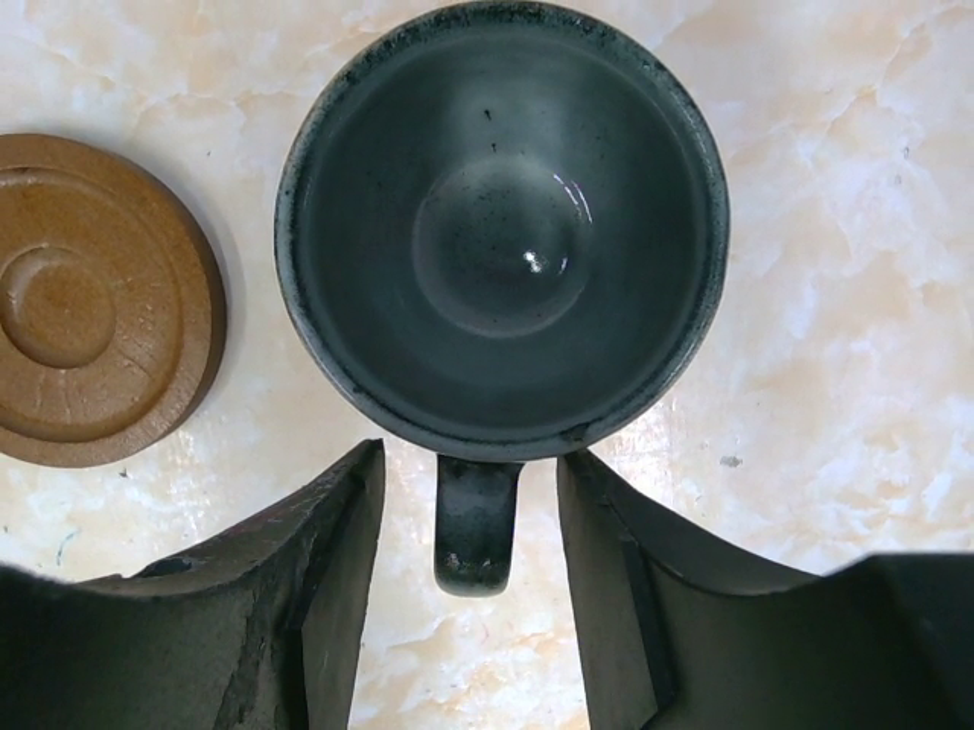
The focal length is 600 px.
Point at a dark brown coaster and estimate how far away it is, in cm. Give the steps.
Location: (113, 304)
Endpoints: (113, 155), (113, 460)
Apparent span = 460 − 155 = 305 px
Actual span ≈ 10.0 cm
Depth = focal length × actual span / apparent span = 600 × 10.0 / 305 = 19.7 cm
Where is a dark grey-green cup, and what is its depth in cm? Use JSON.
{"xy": [502, 236], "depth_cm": 13.4}
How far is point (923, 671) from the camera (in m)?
0.033
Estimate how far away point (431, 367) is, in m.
0.130
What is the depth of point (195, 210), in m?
0.197
